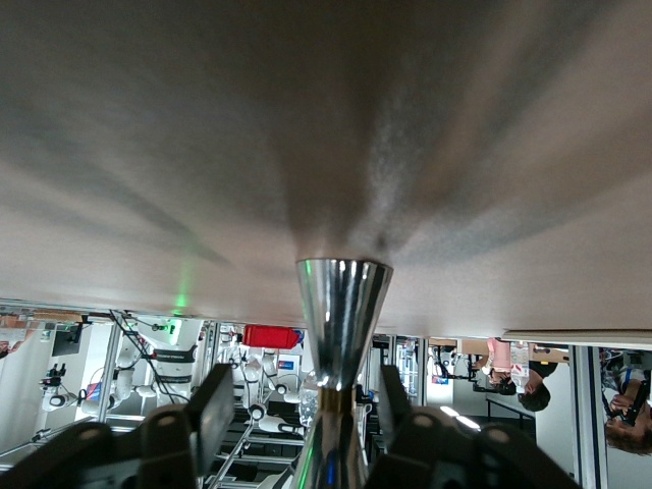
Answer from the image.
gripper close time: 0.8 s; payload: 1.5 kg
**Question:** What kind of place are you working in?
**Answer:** A robotics lab or workshop

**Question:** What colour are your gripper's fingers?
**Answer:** Black

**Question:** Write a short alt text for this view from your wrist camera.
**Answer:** An upside-down view of a robot gripper at a shiny metal jigger, with robot arms and people in the background.

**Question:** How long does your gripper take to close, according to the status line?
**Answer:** 0.8 s

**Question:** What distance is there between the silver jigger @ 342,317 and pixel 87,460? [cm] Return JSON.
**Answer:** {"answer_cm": 8.9}

